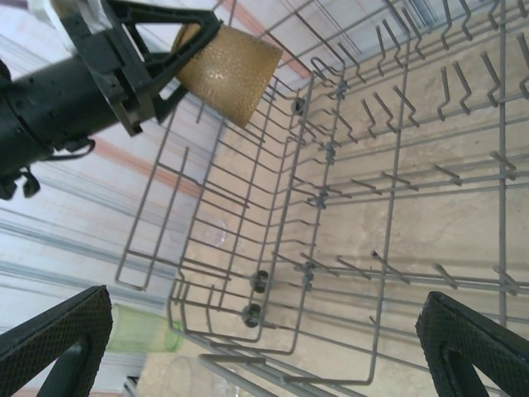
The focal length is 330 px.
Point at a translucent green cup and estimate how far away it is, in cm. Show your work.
Position in the image: (140, 331)
Edge pixels: (143, 352), (148, 312)
Apparent size = sqrt((148 - 143)**2 + (352 - 312)**2) = 40 px
True size ~ 7.2 cm
Depth = focal length * true size / apparent size = 330 * 7.2 / 40 = 59.4 cm
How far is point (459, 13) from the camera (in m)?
0.475
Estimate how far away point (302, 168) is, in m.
0.578
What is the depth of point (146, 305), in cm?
79.4
